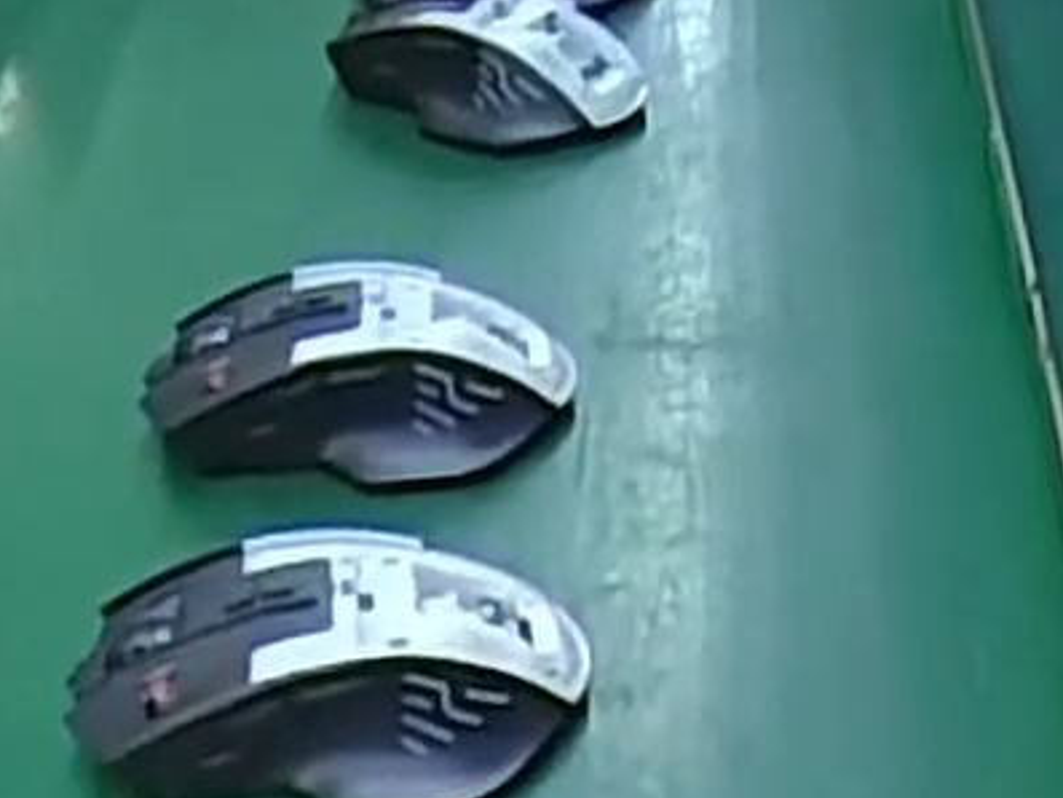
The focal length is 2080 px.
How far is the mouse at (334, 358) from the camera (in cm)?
57.3
